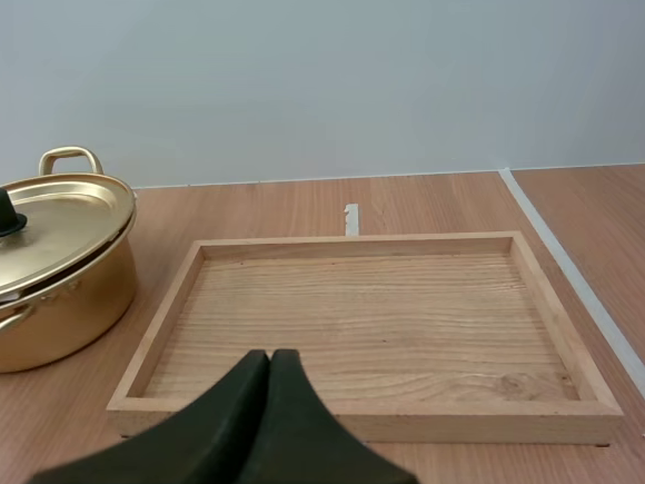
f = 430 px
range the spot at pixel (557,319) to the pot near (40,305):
0.31 m
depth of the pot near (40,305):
0.25 m
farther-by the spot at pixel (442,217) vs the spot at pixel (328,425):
0.33 m
